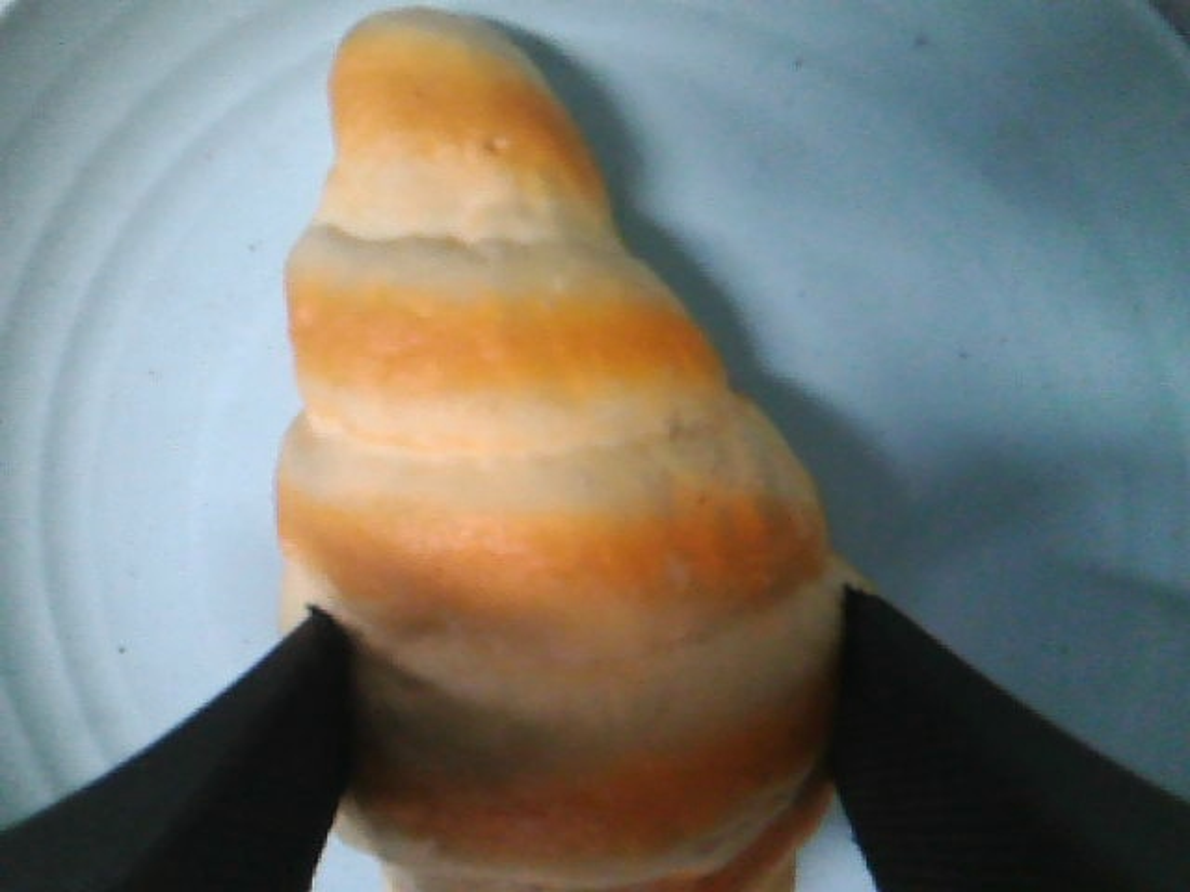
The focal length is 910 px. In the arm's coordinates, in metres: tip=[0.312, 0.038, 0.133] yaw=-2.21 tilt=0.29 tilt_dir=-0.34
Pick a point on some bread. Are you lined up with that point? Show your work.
Bread: pixel (560, 521)
Where the gripper would land: (607, 673)
Offset right in the image ≈ -0.003 m
Offset up in the image ≈ 0.023 m
Image right, in the arm's axes = (cos(yaw), sin(yaw)) = (cos(-2.21), sin(-2.21)) = (-0.597, -0.803)
Image up, in the arm's axes = (-sin(yaw), cos(yaw)) = (0.803, -0.597)
Move = offset right · image right + offset up · image up = -0.003 · (-0.597, -0.803) + 0.023 · (0.803, -0.597) = (0.020, -0.011) m
Target = tip + move = (0.312, 0.038) + (0.020, -0.011) = (0.332, 0.027) m
Distance to move = √(0.020² + (-0.011)²) = 0.023 m
Lined up (within 0.02 m)? 0.023 ≥ 0.02, so no
